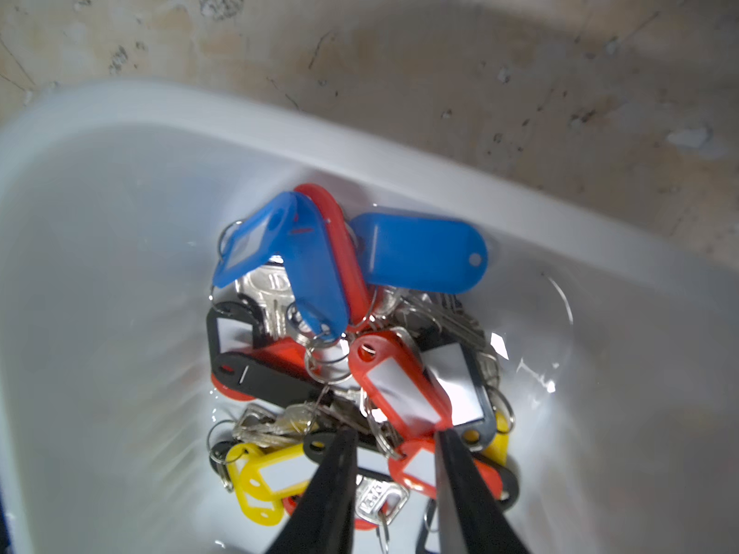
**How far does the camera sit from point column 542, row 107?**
I'd say 0.089 meters.

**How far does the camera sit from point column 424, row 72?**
I'd say 0.092 meters.

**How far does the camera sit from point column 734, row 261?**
I'd say 0.090 meters.

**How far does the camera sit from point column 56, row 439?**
I'd say 0.084 meters.

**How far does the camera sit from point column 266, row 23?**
I'd say 0.097 meters.

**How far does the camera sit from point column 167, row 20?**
I'd say 0.103 meters.

